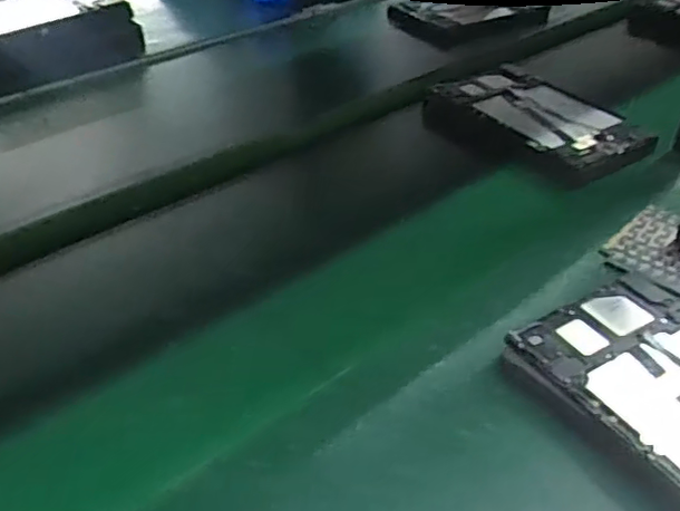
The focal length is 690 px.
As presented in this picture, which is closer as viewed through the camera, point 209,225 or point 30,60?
point 209,225

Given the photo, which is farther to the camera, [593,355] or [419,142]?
[419,142]

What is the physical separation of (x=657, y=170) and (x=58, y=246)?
0.601 metres

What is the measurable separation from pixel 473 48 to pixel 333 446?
75.3 centimetres

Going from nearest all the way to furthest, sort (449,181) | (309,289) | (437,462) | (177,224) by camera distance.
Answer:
(437,462)
(309,289)
(177,224)
(449,181)

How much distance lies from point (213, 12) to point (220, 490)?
124.1 centimetres

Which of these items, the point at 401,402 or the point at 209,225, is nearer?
the point at 401,402

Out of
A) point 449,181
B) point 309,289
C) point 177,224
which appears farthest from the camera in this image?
point 449,181

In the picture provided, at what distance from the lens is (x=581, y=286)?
585mm

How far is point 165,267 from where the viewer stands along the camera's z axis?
2.047ft

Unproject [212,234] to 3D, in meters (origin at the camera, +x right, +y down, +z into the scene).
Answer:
(-0.122, -0.020, 0.659)

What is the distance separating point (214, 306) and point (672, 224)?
0.425m

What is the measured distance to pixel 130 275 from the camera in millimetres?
614

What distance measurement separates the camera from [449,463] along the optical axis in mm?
435

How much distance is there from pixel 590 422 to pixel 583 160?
1.126 ft

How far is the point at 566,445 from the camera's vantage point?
0.434 m

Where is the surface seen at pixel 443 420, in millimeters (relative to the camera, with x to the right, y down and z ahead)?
(69, 111, 464)

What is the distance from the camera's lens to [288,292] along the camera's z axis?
596 millimetres

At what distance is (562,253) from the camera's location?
62.3 cm

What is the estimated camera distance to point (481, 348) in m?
0.519

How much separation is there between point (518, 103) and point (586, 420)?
0.476 metres

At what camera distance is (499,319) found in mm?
549

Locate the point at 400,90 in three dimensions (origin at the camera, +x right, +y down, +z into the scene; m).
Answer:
(0.076, -0.206, 0.863)
